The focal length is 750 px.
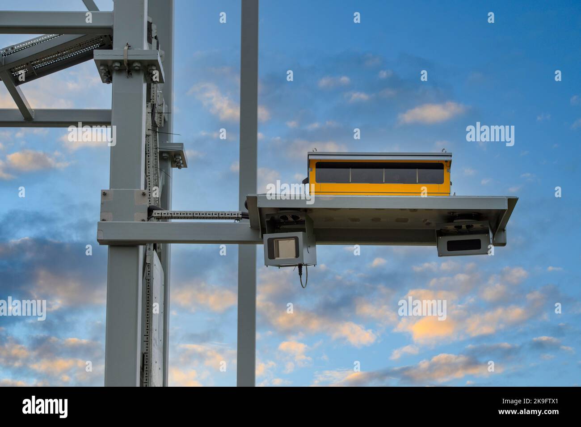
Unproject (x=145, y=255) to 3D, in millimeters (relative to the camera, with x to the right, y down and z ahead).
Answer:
(-3032, 881, 15758)

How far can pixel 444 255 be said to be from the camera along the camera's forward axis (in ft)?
49.9

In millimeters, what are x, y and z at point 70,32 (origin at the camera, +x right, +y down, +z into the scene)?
(-4691, -3865, 16047)

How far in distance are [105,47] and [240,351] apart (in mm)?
8201

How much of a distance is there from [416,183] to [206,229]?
470cm

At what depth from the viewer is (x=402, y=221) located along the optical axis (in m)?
15.4

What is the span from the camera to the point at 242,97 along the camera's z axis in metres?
19.2

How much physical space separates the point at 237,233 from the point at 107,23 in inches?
205

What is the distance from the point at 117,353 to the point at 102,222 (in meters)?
2.53

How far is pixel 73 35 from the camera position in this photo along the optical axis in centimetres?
1844

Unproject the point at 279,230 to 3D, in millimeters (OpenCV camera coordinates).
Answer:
(-207, 344, 14828)

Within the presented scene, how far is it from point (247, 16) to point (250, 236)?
276 inches

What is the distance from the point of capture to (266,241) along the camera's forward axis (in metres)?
14.4

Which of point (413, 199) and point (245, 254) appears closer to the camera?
point (413, 199)

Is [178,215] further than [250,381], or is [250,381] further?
[250,381]

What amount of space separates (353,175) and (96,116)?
8.77 metres

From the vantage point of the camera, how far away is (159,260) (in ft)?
57.4

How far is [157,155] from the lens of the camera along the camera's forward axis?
58.5 feet

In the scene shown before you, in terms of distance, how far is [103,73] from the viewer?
1512 centimetres

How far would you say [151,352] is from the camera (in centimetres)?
1521
